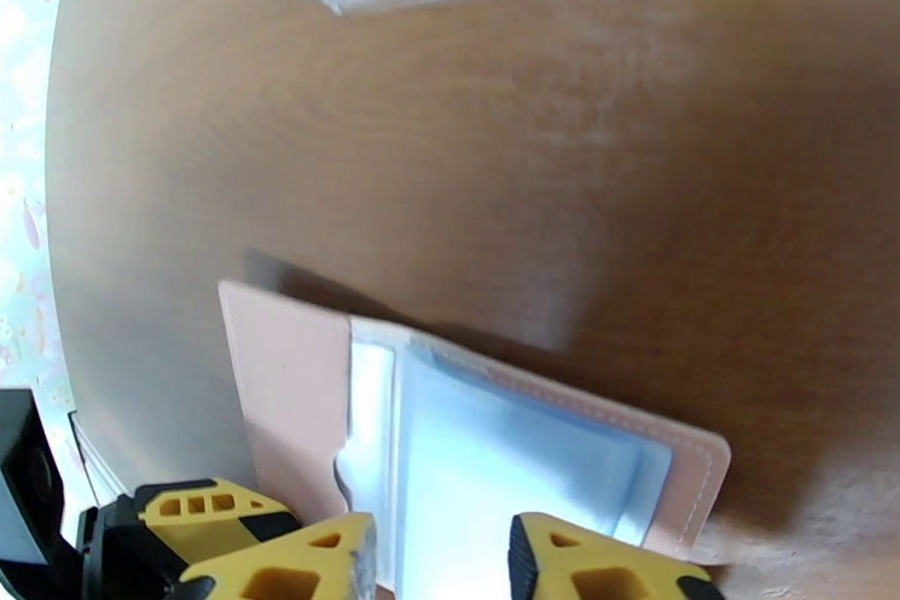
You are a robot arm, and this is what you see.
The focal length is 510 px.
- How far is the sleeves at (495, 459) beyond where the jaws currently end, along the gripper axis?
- 25 mm
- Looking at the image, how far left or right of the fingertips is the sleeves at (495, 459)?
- right: 6 mm
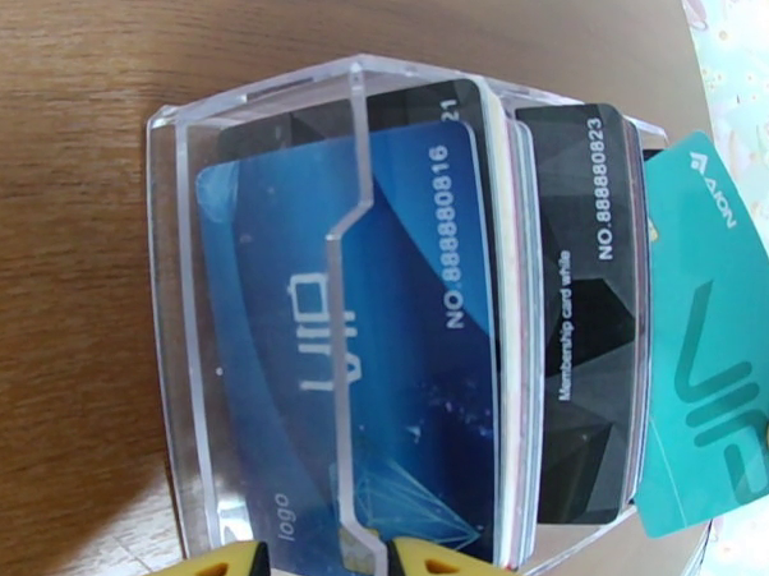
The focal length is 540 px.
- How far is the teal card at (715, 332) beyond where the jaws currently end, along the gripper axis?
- 24 mm
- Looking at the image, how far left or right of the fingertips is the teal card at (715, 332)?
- right: 85 mm
